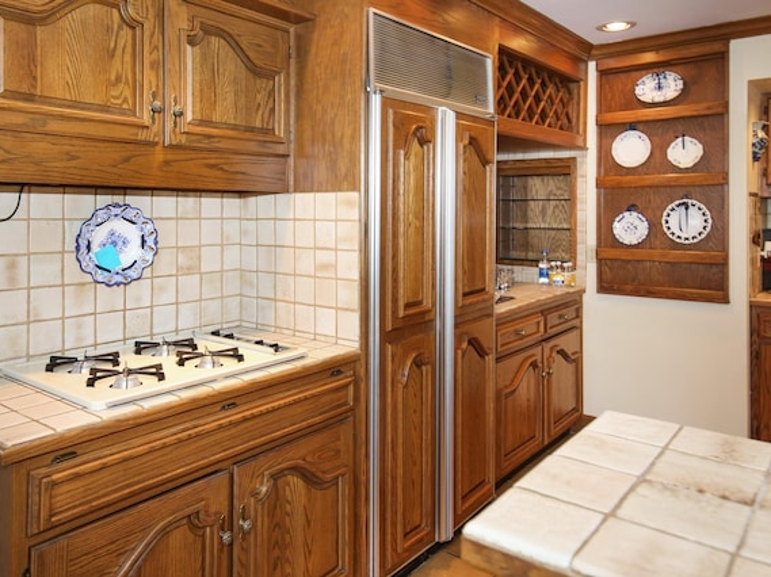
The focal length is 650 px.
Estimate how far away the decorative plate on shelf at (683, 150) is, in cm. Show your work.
Edge pixels: (666, 152), (704, 152)
Actual size ≈ 20.6 cm
Size in the image = 704 − 666 = 38 px
Depth = focal length × actual size / size in the image = 650 × 20.6 / 38 = 352.4 cm
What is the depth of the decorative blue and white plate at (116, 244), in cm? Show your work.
Edge pixels: (116, 202), (116, 286)
Actual size ≈ 27.7 cm
Size in the image = 286 − 202 = 84 px
Depth = focal length × actual size / size in the image = 650 × 27.7 / 84 = 214.3 cm
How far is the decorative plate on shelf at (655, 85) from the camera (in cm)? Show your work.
Edge pixels: (633, 87), (684, 87)
Actual size ≈ 28.1 cm
Size in the image = 684 − 633 = 51 px
Depth = focal length × actual size / size in the image = 650 × 28.1 / 51 = 358.1 cm
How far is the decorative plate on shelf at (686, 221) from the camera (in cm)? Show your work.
Edge pixels: (661, 221), (712, 221)
Actual size ≈ 27.8 cm
Size in the image = 712 − 661 = 51 px
Depth = focal length × actual size / size in the image = 650 × 27.8 / 51 = 354.3 cm
